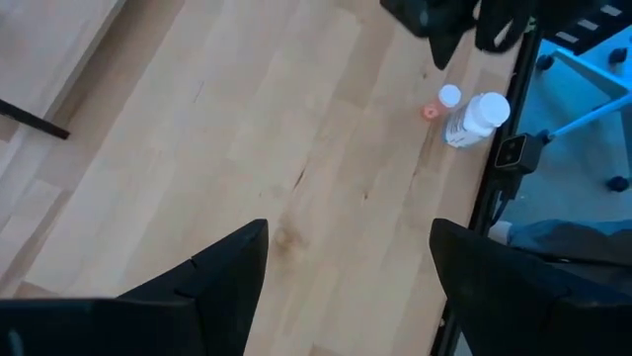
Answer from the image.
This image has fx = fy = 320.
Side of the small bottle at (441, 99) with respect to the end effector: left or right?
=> right
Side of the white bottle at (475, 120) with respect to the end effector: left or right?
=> right
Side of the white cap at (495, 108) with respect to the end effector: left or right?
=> right
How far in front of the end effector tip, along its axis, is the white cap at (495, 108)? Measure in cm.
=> 28.8 cm
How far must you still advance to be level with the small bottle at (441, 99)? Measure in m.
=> 0.313 m
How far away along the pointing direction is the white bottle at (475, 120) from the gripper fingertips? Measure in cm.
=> 29.2 cm
